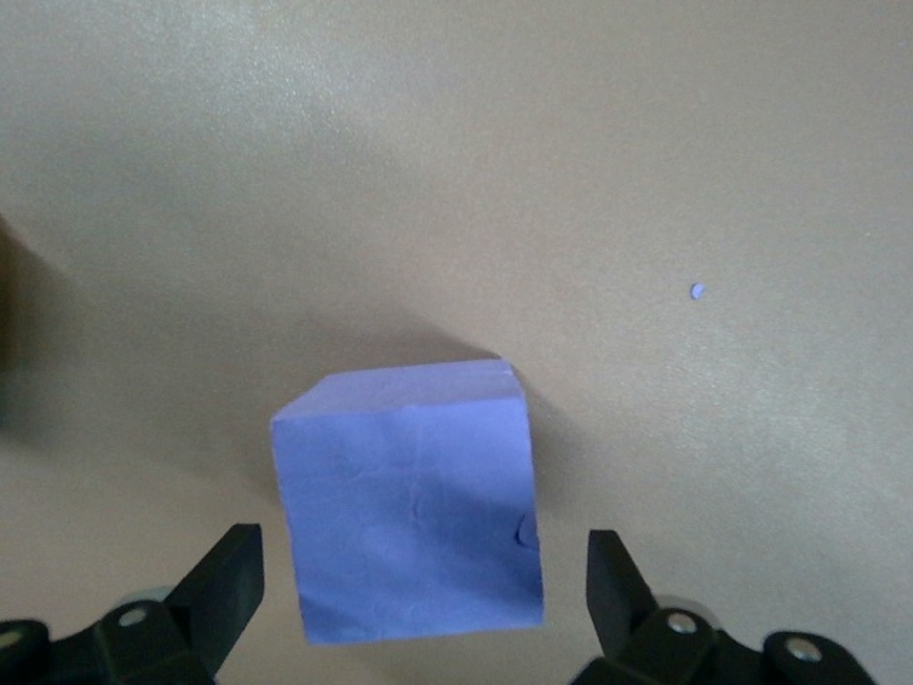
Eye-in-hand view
<question>For a straight-on approach to the purple block, what lateral and vertical repositioning does the gripper need first?</question>
<answer>0.003 m left, 0.038 m up</answer>
<question>Give me the depth of the purple block.</question>
<answer>0.129 m</answer>
